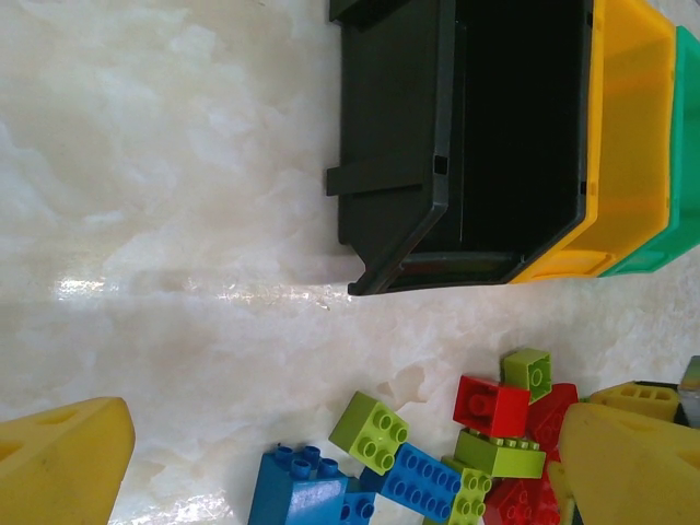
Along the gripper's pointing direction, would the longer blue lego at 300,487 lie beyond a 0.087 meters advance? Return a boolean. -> False
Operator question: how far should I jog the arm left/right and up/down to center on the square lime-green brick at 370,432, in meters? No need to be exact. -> 0.01 meters to the right, 0.11 meters down.
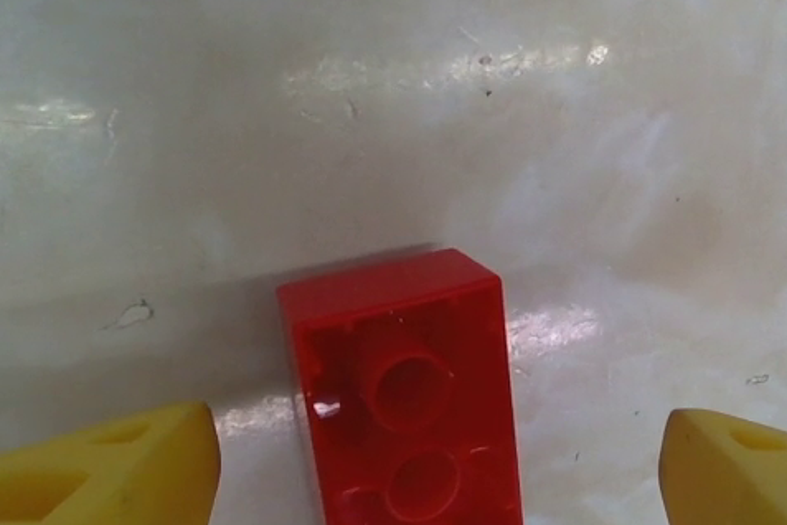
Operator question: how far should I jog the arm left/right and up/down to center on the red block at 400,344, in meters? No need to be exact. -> 0.01 meters to the left, 0.01 meters up.
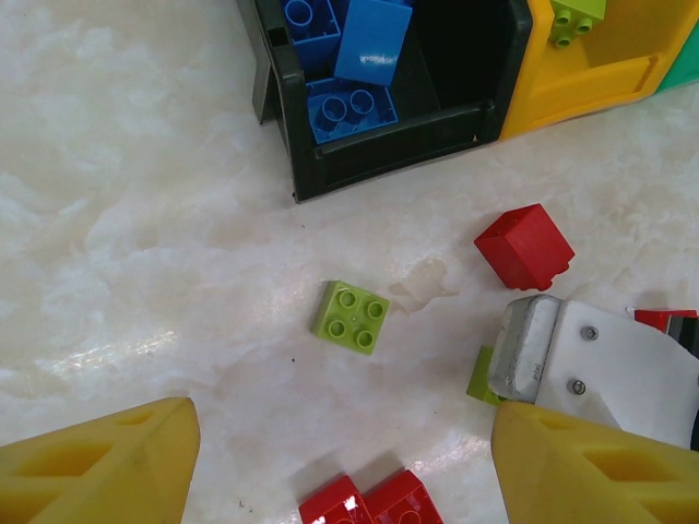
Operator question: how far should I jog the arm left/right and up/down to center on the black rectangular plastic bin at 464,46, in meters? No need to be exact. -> 0.06 meters to the right, 0.08 meters up.
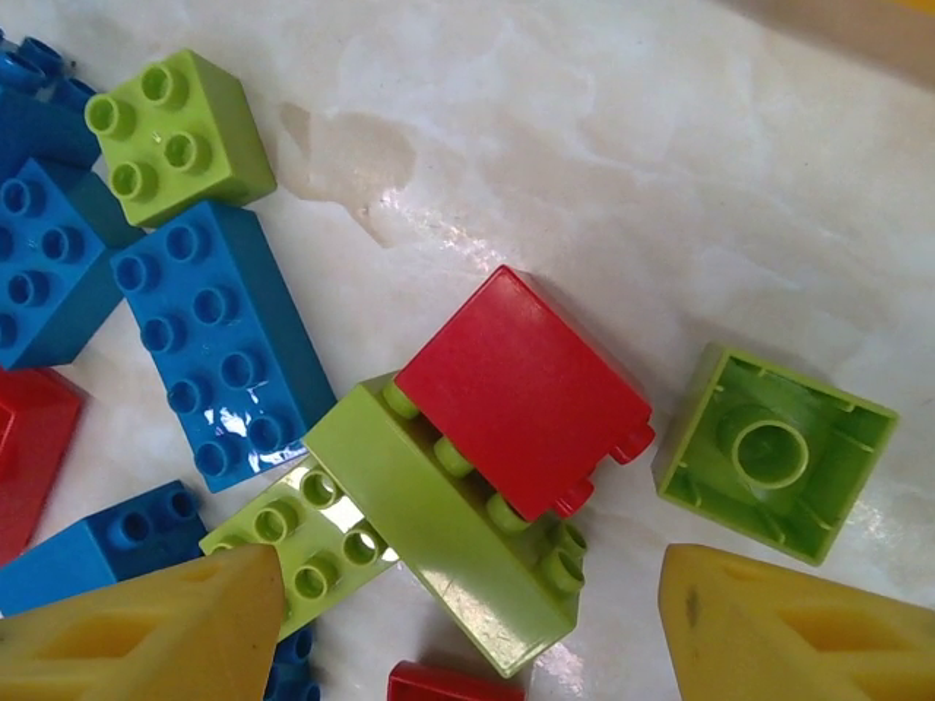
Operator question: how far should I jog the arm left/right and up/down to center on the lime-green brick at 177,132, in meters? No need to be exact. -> 0.07 meters to the left, 0.06 meters up.
